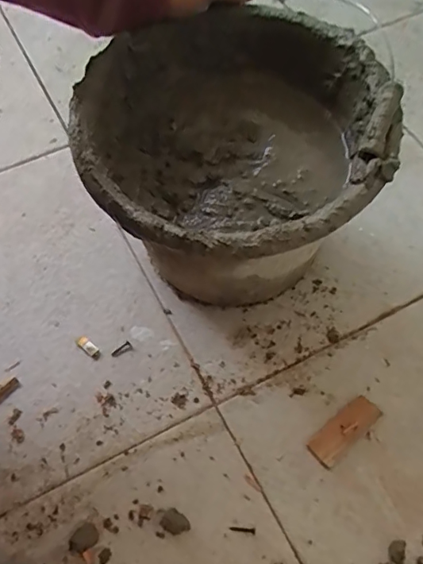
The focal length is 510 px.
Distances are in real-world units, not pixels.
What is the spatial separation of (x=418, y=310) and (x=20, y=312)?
44.0cm

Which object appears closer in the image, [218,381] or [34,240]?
[218,381]

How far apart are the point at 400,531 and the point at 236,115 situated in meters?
0.43

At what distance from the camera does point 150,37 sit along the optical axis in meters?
0.48

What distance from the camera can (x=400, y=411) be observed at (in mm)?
504

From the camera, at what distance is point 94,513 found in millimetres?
464

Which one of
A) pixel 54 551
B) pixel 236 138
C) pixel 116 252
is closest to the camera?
pixel 54 551

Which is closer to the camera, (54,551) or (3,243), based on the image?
(54,551)

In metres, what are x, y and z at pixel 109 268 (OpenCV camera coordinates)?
(-0.118, -0.015, 0.590)

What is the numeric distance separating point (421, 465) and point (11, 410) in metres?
0.41

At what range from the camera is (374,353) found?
0.54 m

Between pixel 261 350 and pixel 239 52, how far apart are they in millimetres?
309

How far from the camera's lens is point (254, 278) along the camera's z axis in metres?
0.49

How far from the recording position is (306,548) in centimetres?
44.8

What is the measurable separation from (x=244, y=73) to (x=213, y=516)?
1.446 feet

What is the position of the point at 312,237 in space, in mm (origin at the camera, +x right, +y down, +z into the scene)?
(75, -33, 383)

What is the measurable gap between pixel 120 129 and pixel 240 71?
14.2 cm

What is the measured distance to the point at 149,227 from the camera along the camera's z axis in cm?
38.6

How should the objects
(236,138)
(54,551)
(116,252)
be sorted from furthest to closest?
(116,252), (236,138), (54,551)

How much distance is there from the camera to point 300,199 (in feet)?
1.58

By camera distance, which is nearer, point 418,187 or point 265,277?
point 265,277

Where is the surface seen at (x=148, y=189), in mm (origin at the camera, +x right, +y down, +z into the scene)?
(-60, -88, 489)

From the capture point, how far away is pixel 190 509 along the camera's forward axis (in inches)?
18.33
